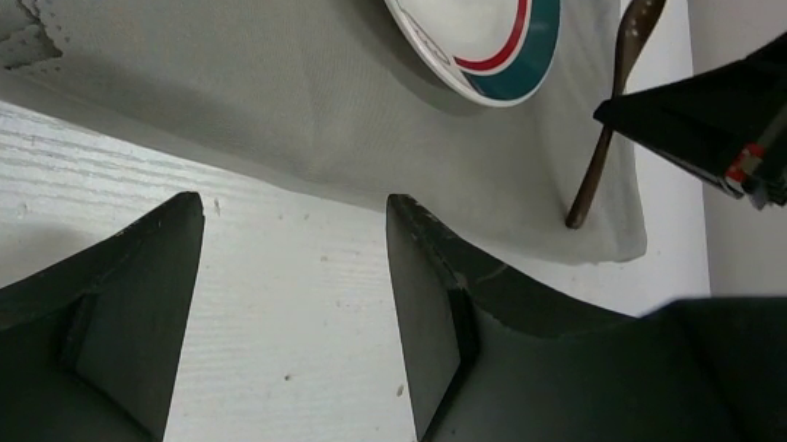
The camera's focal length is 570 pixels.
In which direction, left or right, would the dark wooden spoon near (633,40) travel across the frame if it were brought toward the middle? Answer: left
If the centre marker had to be moved to sit on the dark wooden spoon near (633,40), should the marker go left or right? Answer: right
